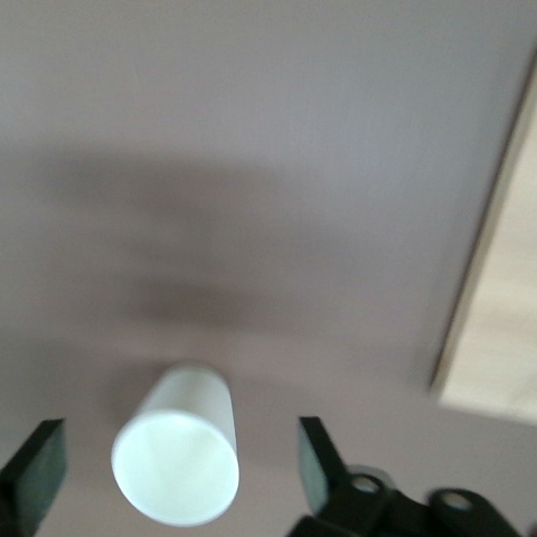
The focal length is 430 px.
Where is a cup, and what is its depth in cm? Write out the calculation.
Location: (199, 489)
Edges: (112, 452), (235, 440)
Size in the image = sqrt((235 - 112)**2 + (452 - 440)**2) = 124 px
Real size ~ 7.2 cm
Depth = focal length * real size / size in the image = 430 * 7.2 / 124 = 25.0 cm
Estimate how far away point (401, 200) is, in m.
0.27
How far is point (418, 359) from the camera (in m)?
0.30
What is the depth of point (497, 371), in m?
0.28
